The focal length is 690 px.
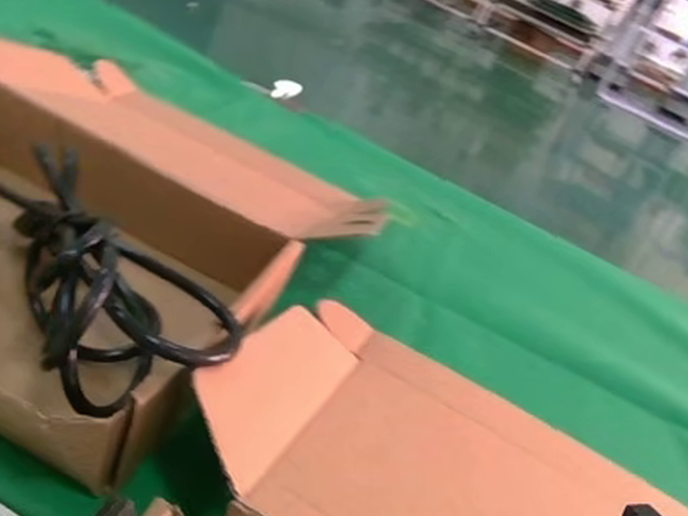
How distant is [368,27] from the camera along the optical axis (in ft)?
16.642

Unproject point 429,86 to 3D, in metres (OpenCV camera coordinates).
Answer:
(0.558, -1.125, 4.429)

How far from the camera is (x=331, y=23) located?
4739 mm

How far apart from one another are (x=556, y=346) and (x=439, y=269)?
0.366 feet

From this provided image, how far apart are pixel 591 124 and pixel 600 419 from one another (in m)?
5.194

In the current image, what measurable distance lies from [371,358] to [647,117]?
6425 millimetres

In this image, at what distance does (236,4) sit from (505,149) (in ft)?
6.325

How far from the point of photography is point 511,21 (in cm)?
611.7

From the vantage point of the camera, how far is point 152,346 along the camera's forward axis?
272mm

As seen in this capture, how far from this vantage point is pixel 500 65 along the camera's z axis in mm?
5752

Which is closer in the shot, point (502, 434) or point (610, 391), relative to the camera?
point (502, 434)

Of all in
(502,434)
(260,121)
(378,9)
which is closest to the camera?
(502,434)

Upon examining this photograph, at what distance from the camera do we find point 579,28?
5.937 m

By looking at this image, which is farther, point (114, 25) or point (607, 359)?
point (114, 25)

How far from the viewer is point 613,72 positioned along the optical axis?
6.020 meters

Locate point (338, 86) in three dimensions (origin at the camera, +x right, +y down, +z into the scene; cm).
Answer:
(-2.9, -95.0, 373.9)

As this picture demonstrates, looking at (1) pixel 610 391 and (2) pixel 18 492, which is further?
(1) pixel 610 391

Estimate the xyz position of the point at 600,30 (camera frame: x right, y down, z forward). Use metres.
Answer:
(2.244, -1.995, 5.893)

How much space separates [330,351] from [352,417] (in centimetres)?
5.4

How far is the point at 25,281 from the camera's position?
1.185ft

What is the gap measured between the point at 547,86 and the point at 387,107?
99.24 inches

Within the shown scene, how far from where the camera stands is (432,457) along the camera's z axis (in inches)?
13.26

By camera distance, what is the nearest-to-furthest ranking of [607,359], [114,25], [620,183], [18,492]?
[18,492], [607,359], [114,25], [620,183]
